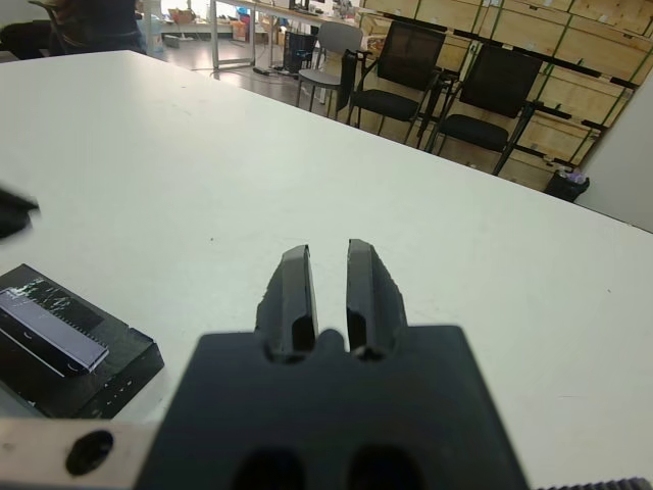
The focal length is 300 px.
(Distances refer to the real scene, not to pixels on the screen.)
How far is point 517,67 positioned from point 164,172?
242.8 cm

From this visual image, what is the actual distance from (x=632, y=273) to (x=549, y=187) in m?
2.29

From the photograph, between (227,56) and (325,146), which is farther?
(227,56)

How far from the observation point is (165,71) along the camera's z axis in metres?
0.69

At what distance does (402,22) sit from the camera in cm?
210.7

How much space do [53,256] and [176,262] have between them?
85 mm

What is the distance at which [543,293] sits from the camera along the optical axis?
302mm

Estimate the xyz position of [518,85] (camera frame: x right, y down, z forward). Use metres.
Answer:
(1.207, -1.173, 1.995)

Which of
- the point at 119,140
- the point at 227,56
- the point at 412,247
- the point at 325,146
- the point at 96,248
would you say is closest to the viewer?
the point at 96,248

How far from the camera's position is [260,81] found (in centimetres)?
316.9

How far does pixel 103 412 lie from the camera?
0.495ft

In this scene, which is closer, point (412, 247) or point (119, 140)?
point (412, 247)

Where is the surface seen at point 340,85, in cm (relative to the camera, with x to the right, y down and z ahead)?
(2.2, -125.6, 215.2)

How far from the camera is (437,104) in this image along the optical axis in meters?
2.26

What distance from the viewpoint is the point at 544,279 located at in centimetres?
32.2

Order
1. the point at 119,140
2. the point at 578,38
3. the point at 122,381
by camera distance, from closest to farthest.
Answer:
the point at 122,381 → the point at 119,140 → the point at 578,38

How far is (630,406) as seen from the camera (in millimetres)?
220

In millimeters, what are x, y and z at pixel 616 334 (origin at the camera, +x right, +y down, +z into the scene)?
(262, 68, 278)

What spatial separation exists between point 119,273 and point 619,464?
366 mm

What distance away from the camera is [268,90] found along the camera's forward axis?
298.8cm

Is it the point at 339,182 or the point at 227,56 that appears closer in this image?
the point at 339,182

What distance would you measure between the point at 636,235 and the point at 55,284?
689 mm
